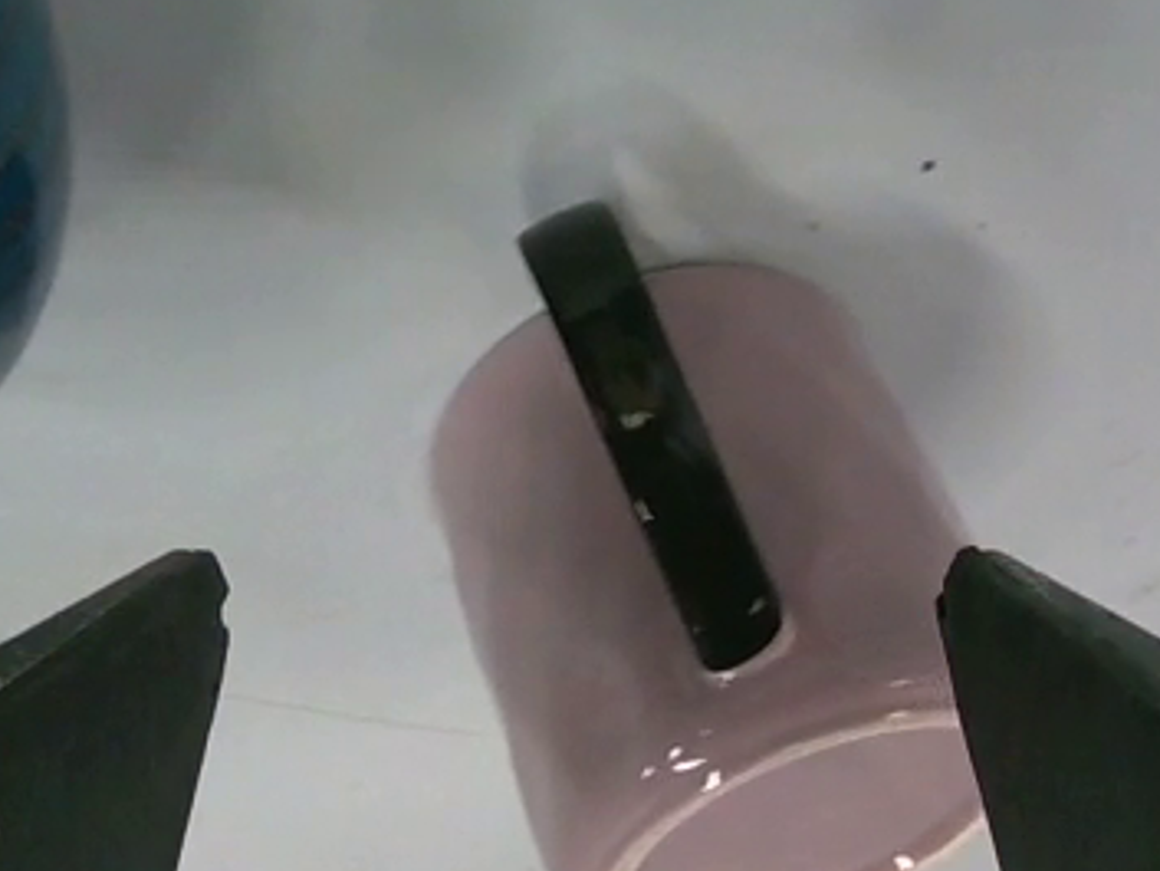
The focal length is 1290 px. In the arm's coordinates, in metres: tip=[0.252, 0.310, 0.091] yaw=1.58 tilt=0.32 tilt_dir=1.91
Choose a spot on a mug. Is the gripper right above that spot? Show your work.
Mug: pixel (701, 576)
Spot straight below the gripper: (437, 200)
Offset right in the picture ≈ 0.018 m
Offset up in the picture ≈ -0.016 m
Picture right, in the arm's axes = (cos(yaw), sin(yaw)) = (cos(1.58), sin(1.58)) = (-0.009, 1.000)
Picture up, in the arm's axes = (-sin(yaw), cos(yaw)) = (-1.000, -0.009)
Move = offset right * picture right + offset up * picture up = 0.018 * (-0.009, 1.000) + (-0.016) * (-1.000, -0.009) = (0.016, 0.018) m
Goal = tip + move = (0.252, 0.310) + (0.016, 0.018) = (0.268, 0.328) m
Length of the move = sqrt(0.016^2 + 0.018^2) = 0.024 m
Lined up (within 0.02 m)? 0.024 >= 0.02, so no
